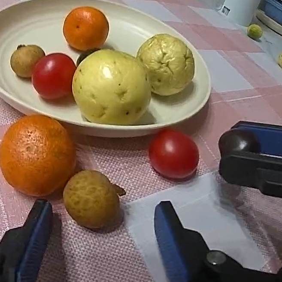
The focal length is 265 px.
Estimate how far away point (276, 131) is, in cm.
12.9
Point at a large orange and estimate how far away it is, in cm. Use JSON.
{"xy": [37, 155], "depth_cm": 12.0}
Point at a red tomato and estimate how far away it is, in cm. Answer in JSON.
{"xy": [173, 153], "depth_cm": 15.0}
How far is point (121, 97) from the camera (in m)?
0.143
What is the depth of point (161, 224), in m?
0.110
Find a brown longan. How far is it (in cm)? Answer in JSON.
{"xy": [93, 199], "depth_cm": 11.8}
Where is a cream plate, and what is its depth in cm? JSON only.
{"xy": [7, 28], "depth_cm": 22.2}
